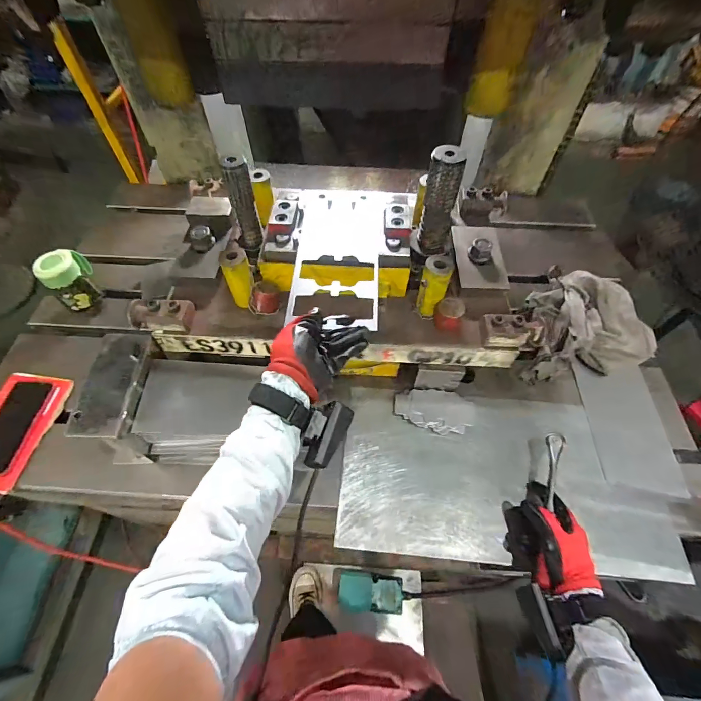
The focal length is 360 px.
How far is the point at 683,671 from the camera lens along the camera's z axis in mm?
1249

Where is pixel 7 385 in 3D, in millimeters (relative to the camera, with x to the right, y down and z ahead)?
(-609, 62, 648)

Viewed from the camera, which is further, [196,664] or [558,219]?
[558,219]

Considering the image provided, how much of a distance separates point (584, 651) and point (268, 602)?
0.957 metres

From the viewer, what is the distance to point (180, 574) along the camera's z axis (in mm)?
286

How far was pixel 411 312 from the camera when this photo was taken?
1.978 feet

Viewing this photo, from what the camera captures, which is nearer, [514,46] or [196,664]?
[196,664]

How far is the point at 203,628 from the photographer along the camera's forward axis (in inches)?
10.10

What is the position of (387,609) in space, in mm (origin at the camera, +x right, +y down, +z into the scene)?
(111, 778, 1096)

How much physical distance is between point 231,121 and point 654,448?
3.942 ft

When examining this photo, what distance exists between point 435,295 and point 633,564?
476mm

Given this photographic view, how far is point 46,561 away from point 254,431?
4.500ft

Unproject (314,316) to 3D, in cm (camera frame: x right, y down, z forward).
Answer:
(-4.6, -4.3, 45.8)

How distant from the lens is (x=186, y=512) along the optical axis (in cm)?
31.2

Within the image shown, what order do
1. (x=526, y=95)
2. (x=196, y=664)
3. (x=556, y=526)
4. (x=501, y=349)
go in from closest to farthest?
(x=196, y=664) < (x=556, y=526) < (x=501, y=349) < (x=526, y=95)

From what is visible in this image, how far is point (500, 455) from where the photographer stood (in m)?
0.615

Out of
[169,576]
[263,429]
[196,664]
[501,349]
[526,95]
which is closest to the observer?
[196,664]

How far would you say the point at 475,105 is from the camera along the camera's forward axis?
338 millimetres

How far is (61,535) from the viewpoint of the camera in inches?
49.00

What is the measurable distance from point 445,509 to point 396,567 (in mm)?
844

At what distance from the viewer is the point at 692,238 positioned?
201.5 centimetres

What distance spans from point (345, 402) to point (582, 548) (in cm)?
39.7

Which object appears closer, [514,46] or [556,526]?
[514,46]
